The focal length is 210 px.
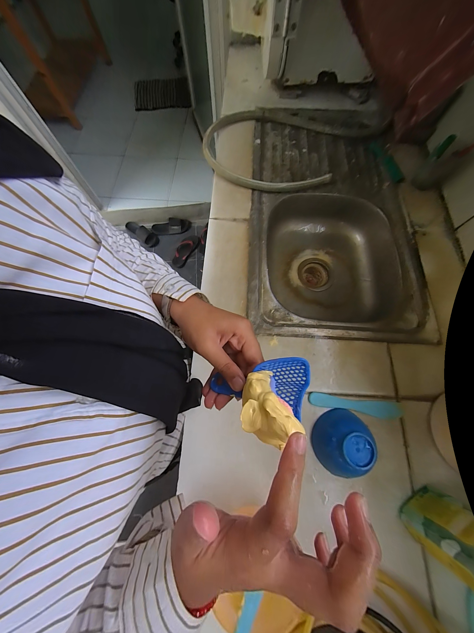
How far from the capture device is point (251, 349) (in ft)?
0.695

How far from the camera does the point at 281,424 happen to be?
0.146 metres

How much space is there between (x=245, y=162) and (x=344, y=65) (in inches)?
14.01

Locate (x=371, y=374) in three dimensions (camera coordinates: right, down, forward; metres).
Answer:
(0.264, 0.114, 0.414)

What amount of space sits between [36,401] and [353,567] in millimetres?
203

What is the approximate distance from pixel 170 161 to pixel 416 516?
82.12 inches

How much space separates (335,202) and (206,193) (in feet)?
4.512

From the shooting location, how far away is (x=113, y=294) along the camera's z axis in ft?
0.616

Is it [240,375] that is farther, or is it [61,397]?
[240,375]

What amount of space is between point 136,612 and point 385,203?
2.524ft

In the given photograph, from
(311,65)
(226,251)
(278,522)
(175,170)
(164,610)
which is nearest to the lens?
(278,522)

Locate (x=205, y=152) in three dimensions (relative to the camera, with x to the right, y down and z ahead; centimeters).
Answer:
(-8.4, -43.4, 56.0)

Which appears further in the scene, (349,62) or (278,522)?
(349,62)

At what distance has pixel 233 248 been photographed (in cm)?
50.4

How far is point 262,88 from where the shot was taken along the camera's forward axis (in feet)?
2.167

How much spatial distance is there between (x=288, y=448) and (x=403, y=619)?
17.43 inches

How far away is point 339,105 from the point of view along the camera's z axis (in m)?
0.651

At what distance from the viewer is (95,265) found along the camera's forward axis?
175mm

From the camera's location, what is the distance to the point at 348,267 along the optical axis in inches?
24.00

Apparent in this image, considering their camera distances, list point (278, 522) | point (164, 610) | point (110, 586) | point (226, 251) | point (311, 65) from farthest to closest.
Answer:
point (311, 65)
point (226, 251)
point (110, 586)
point (164, 610)
point (278, 522)

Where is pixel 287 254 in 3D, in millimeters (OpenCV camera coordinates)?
(147, -180, 619)

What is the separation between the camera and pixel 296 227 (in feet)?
2.036

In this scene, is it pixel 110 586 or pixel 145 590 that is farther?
pixel 110 586
